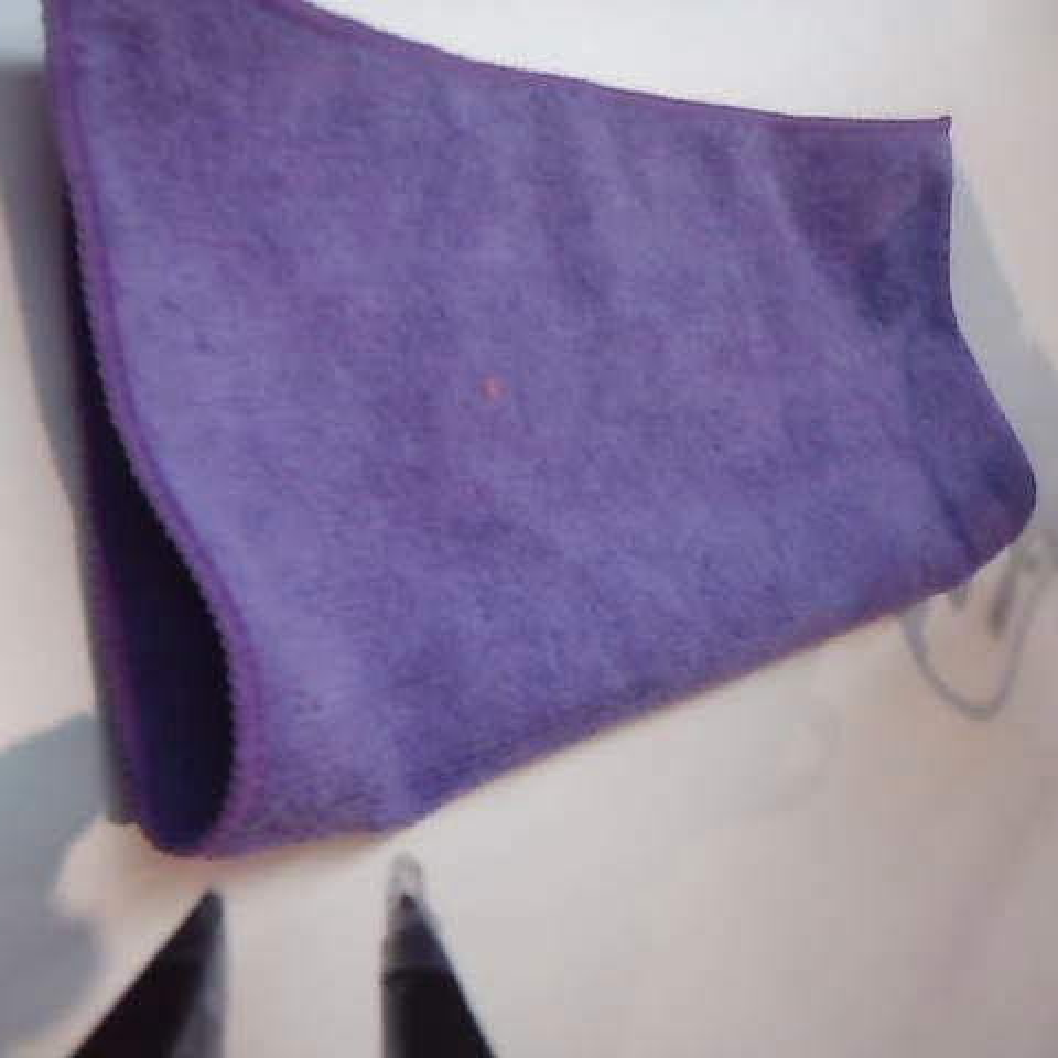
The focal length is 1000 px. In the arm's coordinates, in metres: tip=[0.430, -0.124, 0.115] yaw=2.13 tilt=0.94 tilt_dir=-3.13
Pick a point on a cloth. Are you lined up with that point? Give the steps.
Cloth: pixel (527, 402)
Where the gripper would land if it went straight down: (64, 874)
Error right in the picture ~ 0.091 m
Error up in the picture ~ 0.098 m
Picture right, in the arm's axes = (cos(yaw), sin(yaw)) = (cos(2.13), sin(2.13)) = (-0.531, 0.848)
Picture up, in the arm's axes = (-sin(yaw), cos(yaw)) = (-0.848, -0.531)
Move = error right * picture right + error up * picture up = 0.091 * (-0.531, 0.848) + 0.098 * (-0.848, -0.531) = (-0.131, 0.025) m
Goal = tip + move = (0.430, -0.124) + (-0.131, 0.025) = (0.299, -0.099) m
Length of the move = sqrt((-0.131)**2 + 0.025**2) = 0.133 m
Lined up (within 0.02 m)? 0.133 >= 0.02, so no
